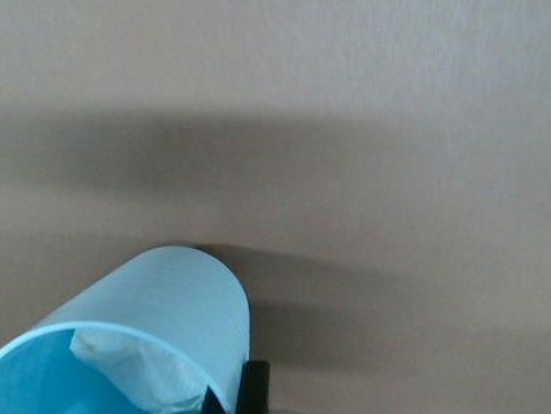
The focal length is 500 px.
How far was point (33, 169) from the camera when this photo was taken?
200 millimetres

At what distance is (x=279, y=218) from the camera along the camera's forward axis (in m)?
0.20

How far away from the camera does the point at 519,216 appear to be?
0.613 ft

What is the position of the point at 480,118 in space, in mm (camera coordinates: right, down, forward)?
(74, -32, 179)

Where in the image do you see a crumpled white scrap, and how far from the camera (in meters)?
(149, 370), 0.195 meters

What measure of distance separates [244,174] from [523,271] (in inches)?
4.46

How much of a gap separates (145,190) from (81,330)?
58 mm

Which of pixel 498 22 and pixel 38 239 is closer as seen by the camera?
pixel 498 22

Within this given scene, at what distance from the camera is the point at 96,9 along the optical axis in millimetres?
182

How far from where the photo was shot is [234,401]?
0.14 m

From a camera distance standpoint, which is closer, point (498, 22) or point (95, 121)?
point (498, 22)

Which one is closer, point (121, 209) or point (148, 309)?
point (148, 309)

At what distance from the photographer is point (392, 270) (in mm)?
197

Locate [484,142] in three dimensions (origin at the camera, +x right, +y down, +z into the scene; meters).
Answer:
(0.076, -0.024, 0.181)

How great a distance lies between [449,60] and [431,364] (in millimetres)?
120

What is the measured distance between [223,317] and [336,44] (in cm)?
10.2

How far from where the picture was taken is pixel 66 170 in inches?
7.81

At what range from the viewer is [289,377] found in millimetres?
213
